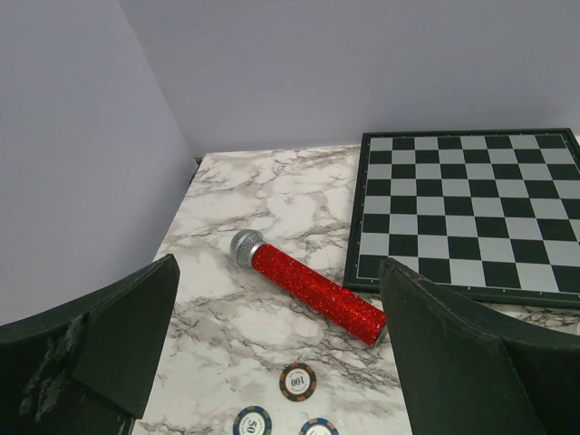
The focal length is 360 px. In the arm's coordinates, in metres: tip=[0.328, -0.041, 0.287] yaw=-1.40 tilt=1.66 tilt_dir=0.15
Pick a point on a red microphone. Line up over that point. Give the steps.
Red microphone: at (313, 288)
Where the gripper would land: below the image
Offset right in the image ≈ -0.005 m
Offset up in the image ≈ 0.145 m
Image right, in the arm's axes = (cos(yaw), sin(yaw)) = (cos(-1.40), sin(-1.40)) = (0.170, -0.985)
Image up, in the arm's axes = (-sin(yaw), cos(yaw)) = (0.985, 0.170)
Move = offset right × image right + offset up × image up = -0.005 × (0.170, -0.985) + 0.145 × (0.985, 0.170) = (0.142, 0.030) m
New position = tip + move = (0.328, -0.041) + (0.142, 0.030) = (0.470, -0.011) m
Length of the move = √(0.142² + 0.030²) = 0.145 m
Lined up before moving (within 0.02 m)? 0.145 ≥ 0.02, so no
